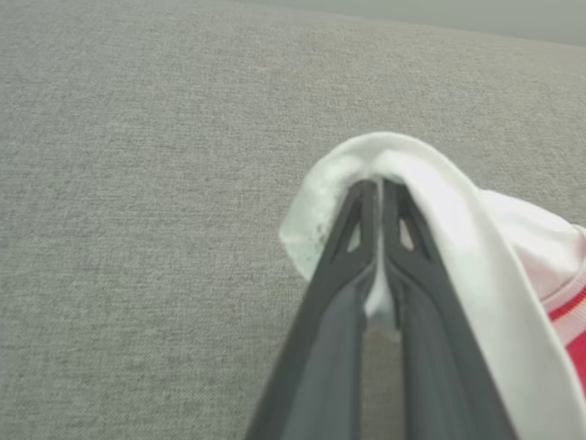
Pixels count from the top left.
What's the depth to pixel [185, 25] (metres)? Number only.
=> 0.312
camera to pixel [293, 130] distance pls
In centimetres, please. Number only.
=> 24.1
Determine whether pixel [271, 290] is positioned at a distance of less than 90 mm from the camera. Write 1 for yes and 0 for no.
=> 0
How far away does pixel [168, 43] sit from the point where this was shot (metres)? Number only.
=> 0.288
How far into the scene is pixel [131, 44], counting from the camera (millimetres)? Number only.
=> 283
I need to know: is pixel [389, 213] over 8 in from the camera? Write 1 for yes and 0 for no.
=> 0
